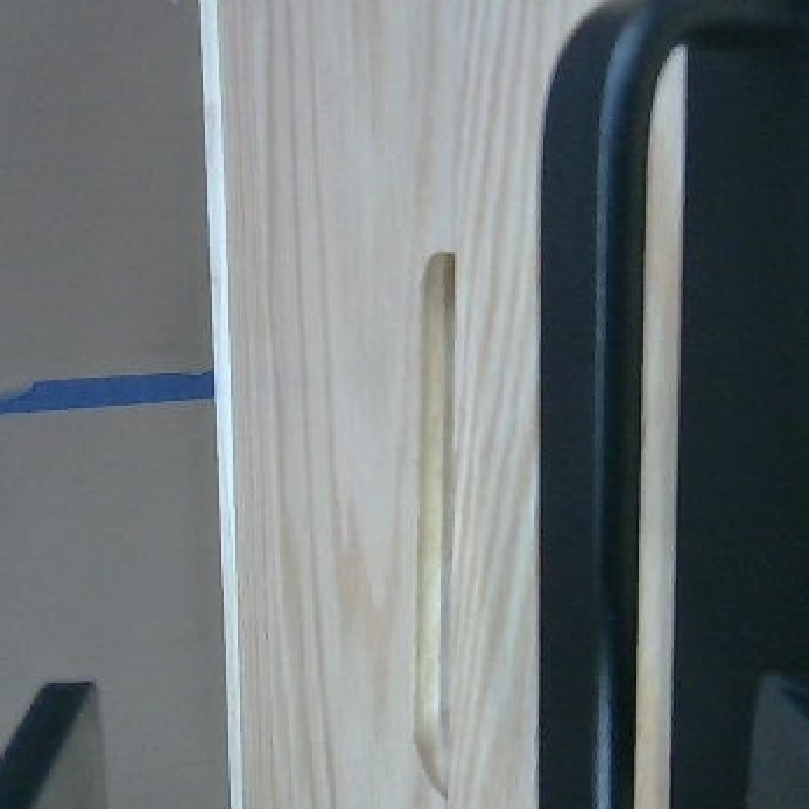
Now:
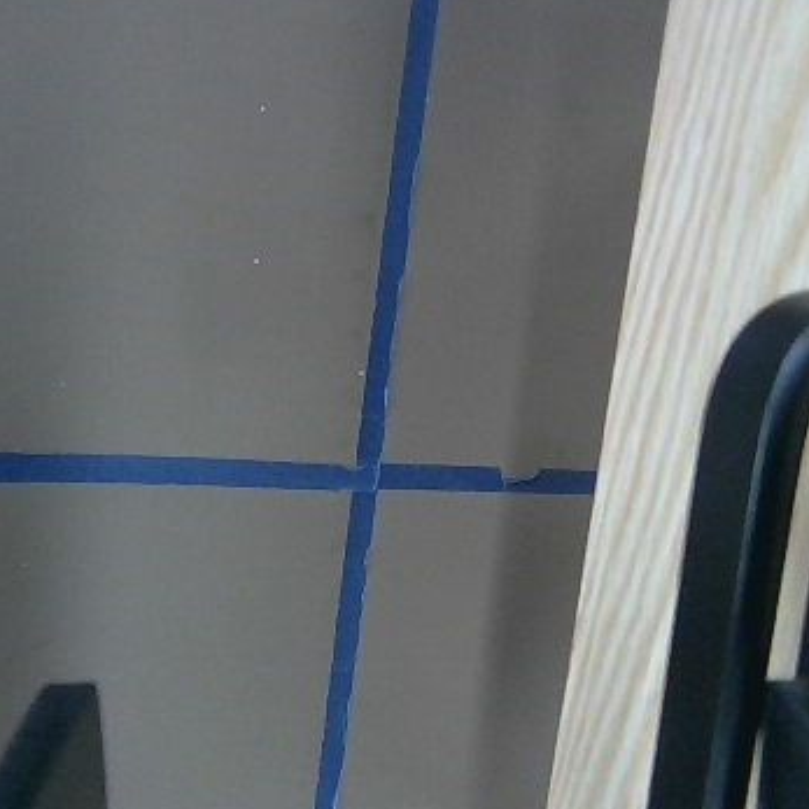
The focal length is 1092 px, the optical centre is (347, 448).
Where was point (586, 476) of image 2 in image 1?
[100, 384]
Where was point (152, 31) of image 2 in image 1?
out of view
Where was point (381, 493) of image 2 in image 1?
out of view
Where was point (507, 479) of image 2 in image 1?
out of view
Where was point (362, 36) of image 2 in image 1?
out of view
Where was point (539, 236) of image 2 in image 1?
out of view
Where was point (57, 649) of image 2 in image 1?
out of view
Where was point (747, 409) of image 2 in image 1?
moved
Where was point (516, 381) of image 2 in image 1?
out of view
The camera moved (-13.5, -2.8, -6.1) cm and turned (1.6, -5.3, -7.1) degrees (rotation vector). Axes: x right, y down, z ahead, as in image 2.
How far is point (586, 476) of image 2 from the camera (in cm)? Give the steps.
In image 1: (100, 384)
Lens distortion: small
Corrected for the turn = (100, 384) rotated by (-1.6, 5.3, 7.1) degrees = (212, 392)
Disparity in x = 212 - 586 = -374 px
Pixels from centre = 212 - 347 = -135 px
Depth = (focal length · move right - pixels from centre · move ahead) / disparity = (1092 · (-13.5) - (-135) · (-6.1)) / (-374) = (-14742 - 823.5) / (-374) = -15565.5 / (-374) = 41.6 cm
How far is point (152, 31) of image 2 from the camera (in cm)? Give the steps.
In image 1: out of view, so can't triangulate
Depth ≈ 32.8 cm
